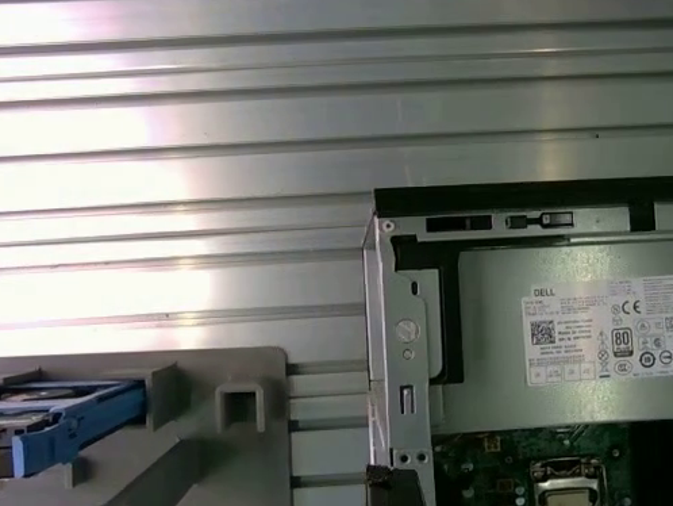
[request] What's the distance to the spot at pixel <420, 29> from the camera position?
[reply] Depth: 15.6 inches.
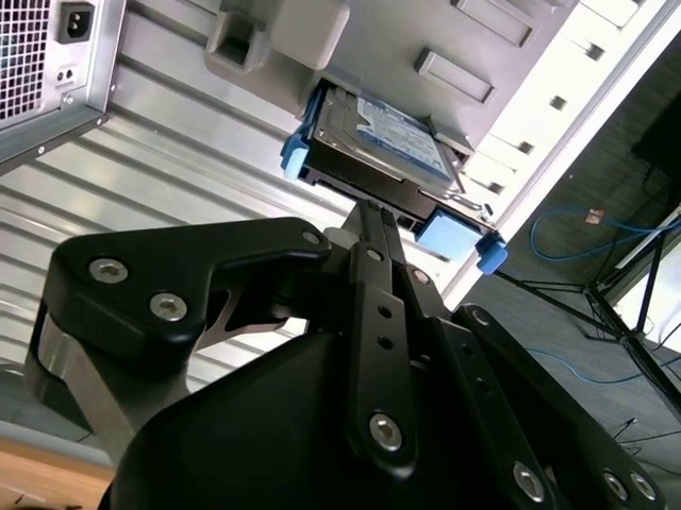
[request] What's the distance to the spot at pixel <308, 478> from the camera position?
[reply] Depth: 2.4 inches.
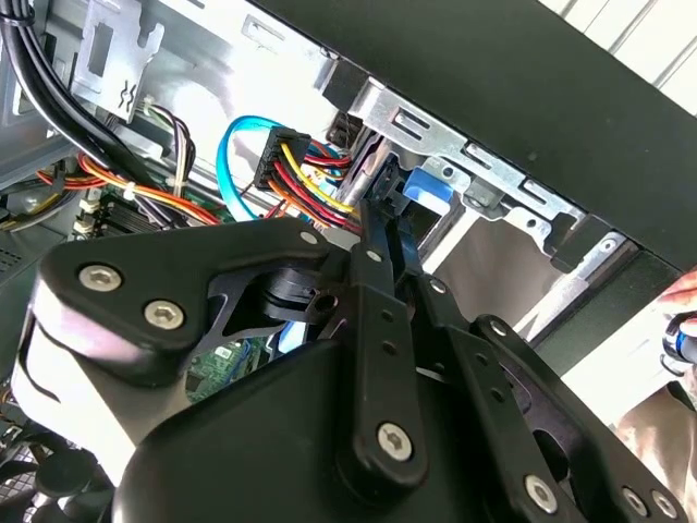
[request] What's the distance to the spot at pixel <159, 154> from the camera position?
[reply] Depth: 12.0 inches.
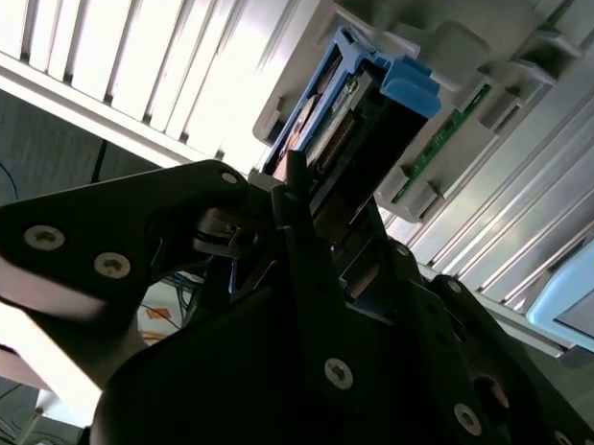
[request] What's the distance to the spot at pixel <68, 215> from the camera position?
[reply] Depth: 3.0 inches.
